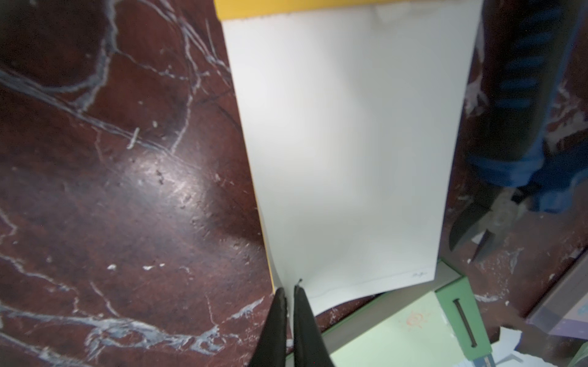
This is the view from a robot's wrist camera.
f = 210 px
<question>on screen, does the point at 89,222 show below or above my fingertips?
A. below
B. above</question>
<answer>B.</answer>
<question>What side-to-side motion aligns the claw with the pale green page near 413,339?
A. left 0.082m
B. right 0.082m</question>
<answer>B.</answer>
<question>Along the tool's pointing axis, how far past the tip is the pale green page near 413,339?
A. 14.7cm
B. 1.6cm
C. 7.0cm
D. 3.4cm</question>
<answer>B.</answer>
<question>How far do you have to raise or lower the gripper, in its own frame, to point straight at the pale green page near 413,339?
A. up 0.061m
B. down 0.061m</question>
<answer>B.</answer>
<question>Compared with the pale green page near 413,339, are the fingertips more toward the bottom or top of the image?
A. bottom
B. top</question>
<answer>B.</answer>
